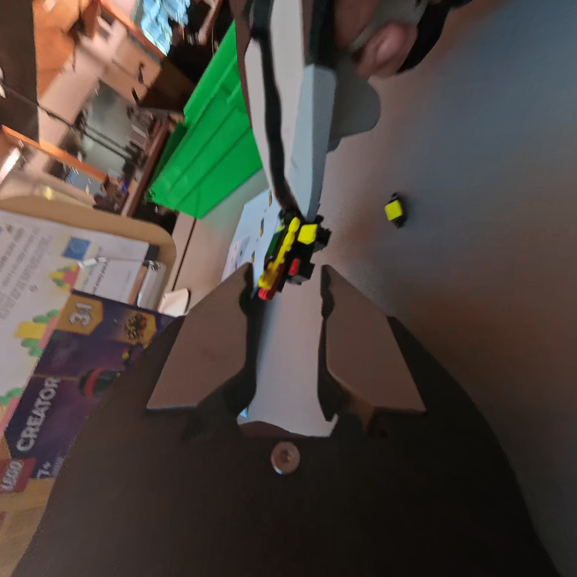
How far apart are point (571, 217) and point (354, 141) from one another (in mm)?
172

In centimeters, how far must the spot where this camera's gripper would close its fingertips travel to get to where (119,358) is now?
19.9

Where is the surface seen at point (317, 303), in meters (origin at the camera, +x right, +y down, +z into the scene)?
(0.023, 0.012, 0.189)

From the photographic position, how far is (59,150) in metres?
4.994

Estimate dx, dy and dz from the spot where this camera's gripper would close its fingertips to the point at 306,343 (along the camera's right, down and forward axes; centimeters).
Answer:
(1.4, 5.7, 3.1)

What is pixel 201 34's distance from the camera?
8.540 ft

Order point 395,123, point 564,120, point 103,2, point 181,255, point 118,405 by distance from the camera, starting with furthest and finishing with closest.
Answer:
point 103,2
point 181,255
point 395,123
point 564,120
point 118,405

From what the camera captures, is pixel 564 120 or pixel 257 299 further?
pixel 257 299

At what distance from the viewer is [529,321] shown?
0.099m

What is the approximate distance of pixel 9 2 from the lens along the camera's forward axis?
3047 mm

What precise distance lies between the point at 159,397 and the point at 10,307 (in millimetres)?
359

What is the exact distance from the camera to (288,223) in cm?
13.6

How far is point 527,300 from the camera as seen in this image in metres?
0.102

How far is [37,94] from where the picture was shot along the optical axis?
414.6 centimetres

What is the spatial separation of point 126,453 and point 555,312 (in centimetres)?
14.9

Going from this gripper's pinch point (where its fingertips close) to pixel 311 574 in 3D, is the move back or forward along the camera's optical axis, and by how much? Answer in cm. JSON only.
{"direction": "back", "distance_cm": 11.5}

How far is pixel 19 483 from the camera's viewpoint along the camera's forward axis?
0.171 m

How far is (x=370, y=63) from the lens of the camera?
141mm

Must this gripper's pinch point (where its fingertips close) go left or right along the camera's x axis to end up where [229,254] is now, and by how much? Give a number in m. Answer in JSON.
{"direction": "left", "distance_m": 0.081}

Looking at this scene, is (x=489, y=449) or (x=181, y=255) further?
(x=181, y=255)

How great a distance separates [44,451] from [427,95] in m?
0.392

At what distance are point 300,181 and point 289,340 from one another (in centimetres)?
12.3

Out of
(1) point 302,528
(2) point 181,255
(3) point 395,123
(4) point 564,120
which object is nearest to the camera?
(1) point 302,528

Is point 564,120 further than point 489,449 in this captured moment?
Yes

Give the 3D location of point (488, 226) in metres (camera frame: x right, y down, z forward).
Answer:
(0.101, -0.031, 0.122)

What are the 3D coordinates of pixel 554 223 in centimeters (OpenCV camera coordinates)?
(11.5, -2.8, 10.4)

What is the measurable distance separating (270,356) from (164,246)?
25.7 centimetres
